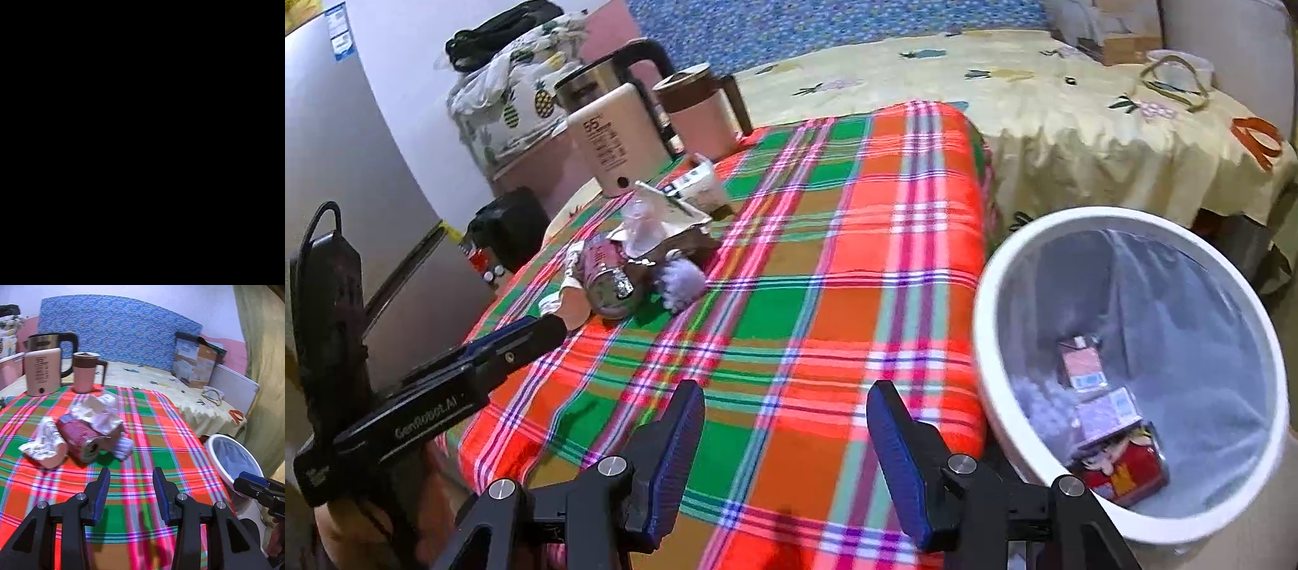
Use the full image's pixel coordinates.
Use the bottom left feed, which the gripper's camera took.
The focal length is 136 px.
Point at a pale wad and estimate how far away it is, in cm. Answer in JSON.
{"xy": [124, 447], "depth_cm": 23.0}
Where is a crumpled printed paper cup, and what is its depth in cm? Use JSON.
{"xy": [47, 443], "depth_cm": 19.4}
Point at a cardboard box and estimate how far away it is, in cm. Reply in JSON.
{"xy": [196, 359], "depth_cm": 105.6}
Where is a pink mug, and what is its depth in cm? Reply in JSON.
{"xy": [85, 372], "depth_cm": 38.6}
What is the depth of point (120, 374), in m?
1.028
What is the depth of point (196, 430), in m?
0.801
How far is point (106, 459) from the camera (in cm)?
23.0
